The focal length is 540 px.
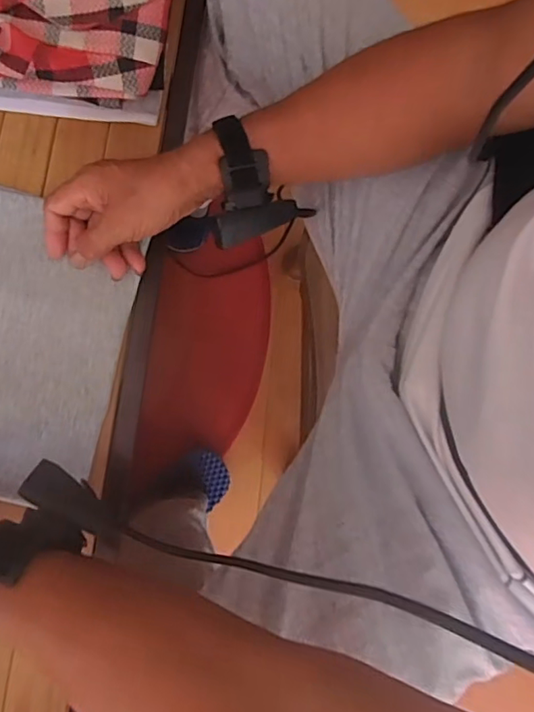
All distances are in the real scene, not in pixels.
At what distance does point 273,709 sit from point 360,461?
0.203 metres

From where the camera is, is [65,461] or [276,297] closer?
[65,461]

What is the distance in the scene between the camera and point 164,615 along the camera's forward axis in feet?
1.059

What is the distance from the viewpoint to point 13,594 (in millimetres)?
325

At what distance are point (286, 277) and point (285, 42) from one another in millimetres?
431

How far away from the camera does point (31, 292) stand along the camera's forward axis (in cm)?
44.0

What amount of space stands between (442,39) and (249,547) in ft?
1.322

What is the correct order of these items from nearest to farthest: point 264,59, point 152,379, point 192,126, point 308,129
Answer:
point 308,129
point 264,59
point 192,126
point 152,379

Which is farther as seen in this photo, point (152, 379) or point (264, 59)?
point (152, 379)

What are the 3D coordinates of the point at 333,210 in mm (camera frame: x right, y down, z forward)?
(60, -137, 495)

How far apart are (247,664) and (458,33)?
1.275 ft

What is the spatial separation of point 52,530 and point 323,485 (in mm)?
214

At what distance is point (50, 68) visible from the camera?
372mm

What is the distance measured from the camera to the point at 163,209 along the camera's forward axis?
39.6 centimetres

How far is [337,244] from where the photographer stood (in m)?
0.505

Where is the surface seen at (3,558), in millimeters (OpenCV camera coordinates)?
(-162, 120, 337)

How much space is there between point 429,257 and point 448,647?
276 mm

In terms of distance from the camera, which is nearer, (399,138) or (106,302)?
(399,138)

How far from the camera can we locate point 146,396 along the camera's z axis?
0.833 metres

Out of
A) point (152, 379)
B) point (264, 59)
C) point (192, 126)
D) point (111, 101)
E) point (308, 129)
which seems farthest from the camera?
point (152, 379)

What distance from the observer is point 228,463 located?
857 millimetres

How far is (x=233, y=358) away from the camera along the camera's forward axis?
0.902m

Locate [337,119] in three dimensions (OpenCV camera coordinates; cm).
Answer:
(5.0, -16.9, 36.8)
